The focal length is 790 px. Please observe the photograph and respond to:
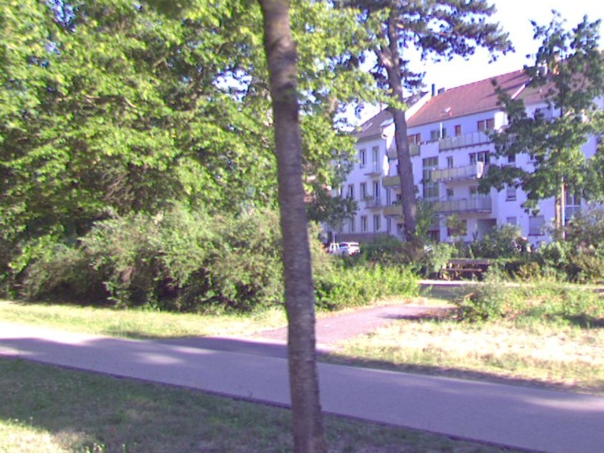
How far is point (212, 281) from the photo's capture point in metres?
15.5

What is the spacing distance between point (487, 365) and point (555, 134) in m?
36.7

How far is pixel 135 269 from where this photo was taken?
1634 centimetres

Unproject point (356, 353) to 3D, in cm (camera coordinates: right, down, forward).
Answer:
(70, 156, 994)

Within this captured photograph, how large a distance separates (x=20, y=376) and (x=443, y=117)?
6416cm

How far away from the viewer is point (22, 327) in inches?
627

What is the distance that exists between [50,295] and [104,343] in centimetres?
908

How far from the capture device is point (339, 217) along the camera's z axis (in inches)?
2019

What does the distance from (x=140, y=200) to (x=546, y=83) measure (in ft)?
99.9

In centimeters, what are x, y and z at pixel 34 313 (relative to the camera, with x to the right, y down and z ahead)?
(-560, 182, 1796)

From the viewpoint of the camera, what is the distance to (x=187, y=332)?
1300 centimetres

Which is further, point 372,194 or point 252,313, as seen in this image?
point 372,194

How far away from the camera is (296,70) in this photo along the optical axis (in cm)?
422

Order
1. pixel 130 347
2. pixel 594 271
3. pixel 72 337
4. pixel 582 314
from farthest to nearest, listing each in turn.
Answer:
pixel 594 271 → pixel 72 337 → pixel 130 347 → pixel 582 314

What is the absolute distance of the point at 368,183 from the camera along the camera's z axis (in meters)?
79.3

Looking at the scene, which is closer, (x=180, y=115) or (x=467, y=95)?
(x=180, y=115)

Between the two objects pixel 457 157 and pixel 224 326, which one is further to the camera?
pixel 457 157

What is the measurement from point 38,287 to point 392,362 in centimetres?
1389

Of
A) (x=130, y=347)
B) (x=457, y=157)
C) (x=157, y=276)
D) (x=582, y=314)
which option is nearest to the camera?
(x=582, y=314)

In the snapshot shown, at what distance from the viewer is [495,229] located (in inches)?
2441

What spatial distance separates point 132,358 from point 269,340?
2.09 metres

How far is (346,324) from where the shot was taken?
40.2ft

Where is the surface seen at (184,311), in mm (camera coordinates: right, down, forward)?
(-2219, 1615, 15906)
